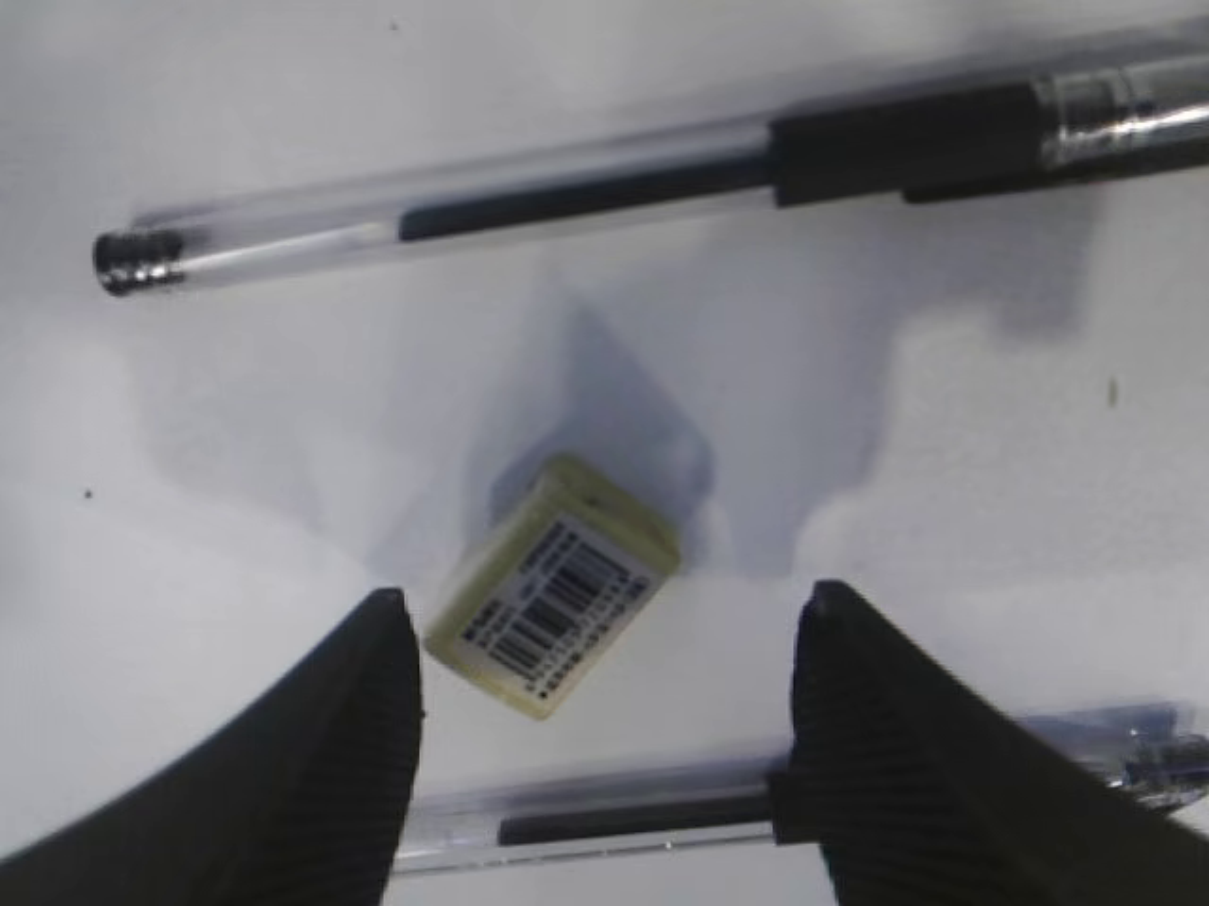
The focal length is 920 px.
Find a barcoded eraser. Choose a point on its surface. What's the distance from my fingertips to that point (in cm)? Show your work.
Where the fingertips would meet: at (599, 610), depth ≈ 12.1 cm
Barcoded eraser: at (577, 561), depth ≈ 12.3 cm
Ahead = object depth - fingertip depth = 12.3 - 12.1 = 0.2 cm
Right of the fingertips ≈ -0.3 cm
Down from the fingertips ≈ -0.6 cm
Distance = √(ahead² + right² + down²) = √(0.2² + (-0.3)² + (-0.6)²) = 0.7 cm
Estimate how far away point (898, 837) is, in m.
0.083
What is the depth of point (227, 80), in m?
0.112
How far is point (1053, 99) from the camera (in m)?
0.107
